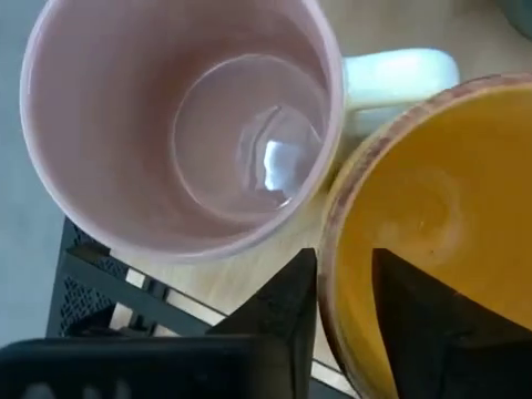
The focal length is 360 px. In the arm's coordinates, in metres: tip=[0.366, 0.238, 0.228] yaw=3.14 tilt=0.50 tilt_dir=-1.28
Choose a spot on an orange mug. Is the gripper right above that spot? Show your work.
Orange mug: at (498, 222)
Going straight down, the gripper lands at: (345, 265)
Offset right in the image ≈ 0.059 m
Offset up in the image ≈ 0.015 m
Image right, in the arm's axes = (cos(yaw), sin(yaw)) = (cos(3.14), sin(3.14)) = (-1.000, 0.002)
Image up, in the arm's axes = (-sin(yaw), cos(yaw)) = (-0.002, -1.000)
Move = offset right × image right + offset up × image up = 0.059 × (-1.000, 0.002) + 0.015 × (-0.002, -1.000) = (-0.059, -0.015) m
New position = tip + move = (0.366, 0.238) + (-0.059, -0.015) = (0.307, 0.223) m
Distance to move = √((-0.059)² + (-0.015)²) = 0.061 m
Lined up (within 0.02 m)? 0.061 ≥ 0.02, so no
